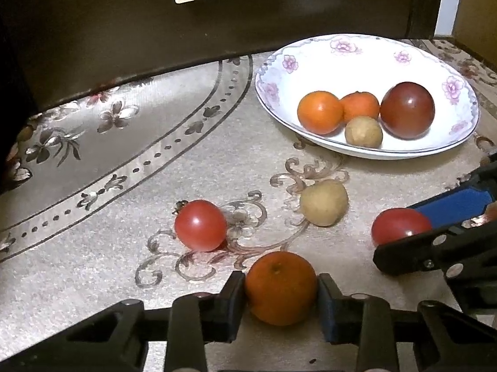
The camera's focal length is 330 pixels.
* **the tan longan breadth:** 0.028 meters
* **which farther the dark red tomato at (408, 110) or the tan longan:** The dark red tomato
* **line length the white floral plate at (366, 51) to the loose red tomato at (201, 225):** 0.239 meters
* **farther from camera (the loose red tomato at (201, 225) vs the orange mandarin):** The loose red tomato
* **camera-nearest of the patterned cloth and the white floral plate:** The patterned cloth
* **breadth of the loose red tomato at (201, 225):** 0.029 meters
